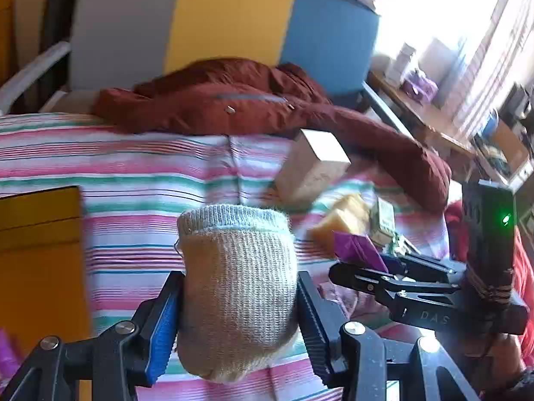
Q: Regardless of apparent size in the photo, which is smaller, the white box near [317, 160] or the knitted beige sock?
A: knitted beige sock
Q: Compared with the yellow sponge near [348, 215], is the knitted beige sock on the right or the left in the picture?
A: left
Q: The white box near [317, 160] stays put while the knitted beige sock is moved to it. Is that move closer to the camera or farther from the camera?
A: farther
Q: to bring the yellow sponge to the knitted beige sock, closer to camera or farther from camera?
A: closer
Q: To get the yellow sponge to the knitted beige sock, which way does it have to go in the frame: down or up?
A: down
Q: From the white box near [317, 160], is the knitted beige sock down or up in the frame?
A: down
